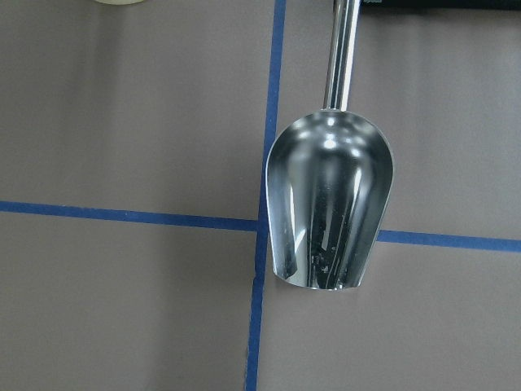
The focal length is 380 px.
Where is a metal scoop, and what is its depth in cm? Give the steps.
Location: (330, 164)
Opposite edges: (273, 144), (387, 144)
Apparent span = 387 - 273 = 114 px
Actual span ~ 8.6 cm
Depth = focal length * actual span / apparent span = 380 * 8.6 / 114 = 28.7 cm
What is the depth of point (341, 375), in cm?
31.8
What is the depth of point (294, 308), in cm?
32.6
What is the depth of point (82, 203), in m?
0.353
